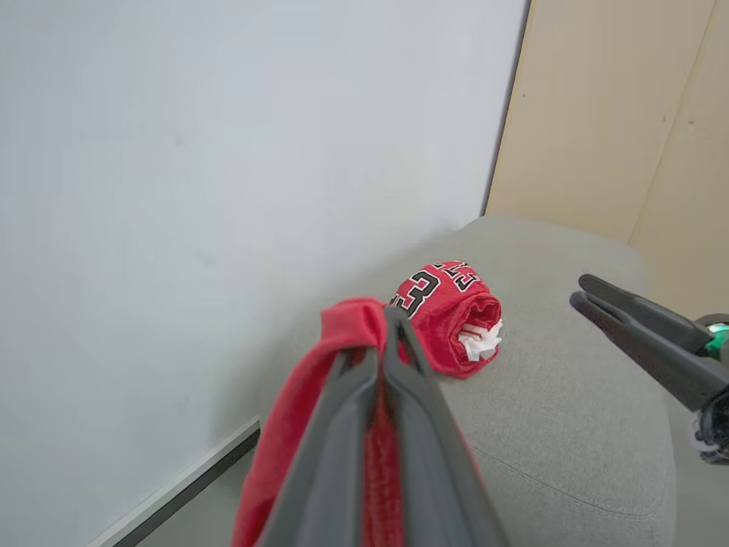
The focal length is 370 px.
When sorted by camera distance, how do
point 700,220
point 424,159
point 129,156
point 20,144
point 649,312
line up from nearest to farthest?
point 649,312, point 20,144, point 129,156, point 424,159, point 700,220

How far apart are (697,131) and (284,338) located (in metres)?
1.482

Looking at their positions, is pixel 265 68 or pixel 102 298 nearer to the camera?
pixel 102 298

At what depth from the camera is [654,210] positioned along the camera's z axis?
131.9 cm

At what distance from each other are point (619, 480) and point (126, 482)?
64.9cm

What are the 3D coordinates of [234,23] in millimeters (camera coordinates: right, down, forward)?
(-166, -319, 479)

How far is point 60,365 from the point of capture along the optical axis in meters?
0.409

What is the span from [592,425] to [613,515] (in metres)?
0.100

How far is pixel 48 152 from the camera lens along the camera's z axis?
1.164 feet

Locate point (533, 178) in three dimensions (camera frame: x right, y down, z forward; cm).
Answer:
(68.0, -38.0, 148.4)

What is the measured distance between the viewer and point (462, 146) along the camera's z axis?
1.254 metres

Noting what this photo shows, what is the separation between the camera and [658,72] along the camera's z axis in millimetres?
1194

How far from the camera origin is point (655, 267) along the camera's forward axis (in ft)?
4.437

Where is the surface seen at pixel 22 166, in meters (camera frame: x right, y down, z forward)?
(-0.319, -0.100, 0.340)

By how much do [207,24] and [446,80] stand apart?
0.735m

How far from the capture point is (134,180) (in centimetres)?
43.1

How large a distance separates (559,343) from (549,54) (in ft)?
4.036

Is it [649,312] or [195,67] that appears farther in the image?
[195,67]

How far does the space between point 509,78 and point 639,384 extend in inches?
52.98

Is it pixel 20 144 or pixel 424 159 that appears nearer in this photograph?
pixel 20 144

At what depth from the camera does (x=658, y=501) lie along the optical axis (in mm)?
373

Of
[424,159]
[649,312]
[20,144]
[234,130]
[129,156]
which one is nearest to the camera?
[649,312]

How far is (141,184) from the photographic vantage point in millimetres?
439
